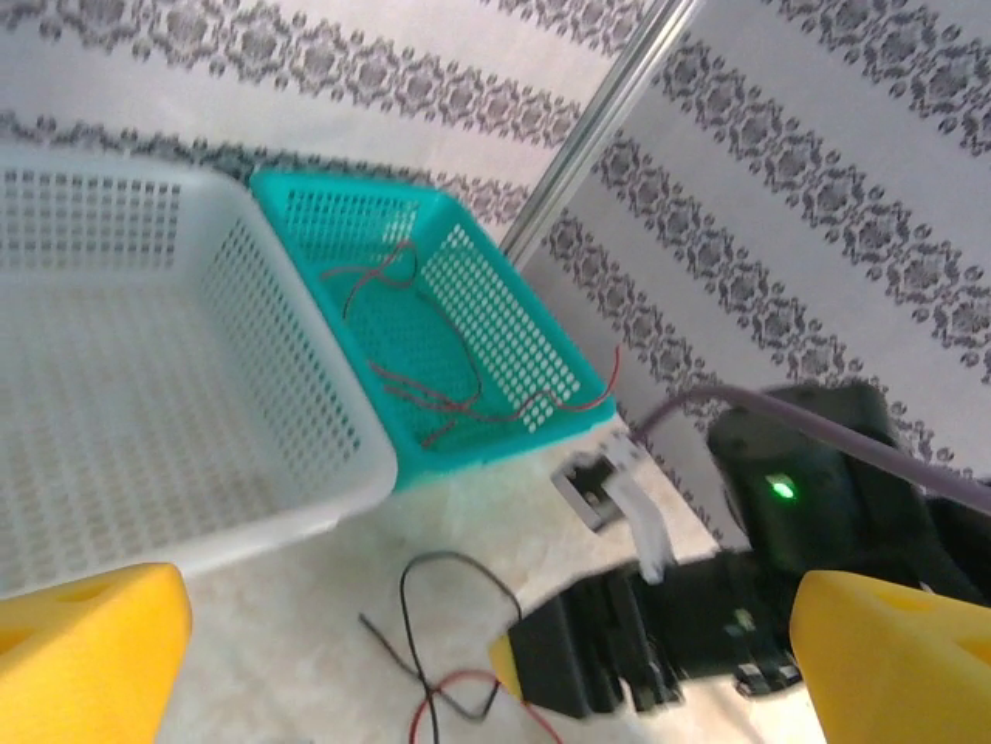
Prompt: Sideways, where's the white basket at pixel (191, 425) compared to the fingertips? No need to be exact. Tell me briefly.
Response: Close to 0.23 m left.

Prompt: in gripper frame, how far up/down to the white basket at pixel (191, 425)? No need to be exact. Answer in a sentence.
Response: Move the gripper 0.17 m down.

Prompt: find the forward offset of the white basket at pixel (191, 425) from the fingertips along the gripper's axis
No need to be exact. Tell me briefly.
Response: 0.34 m in the pointing direction.

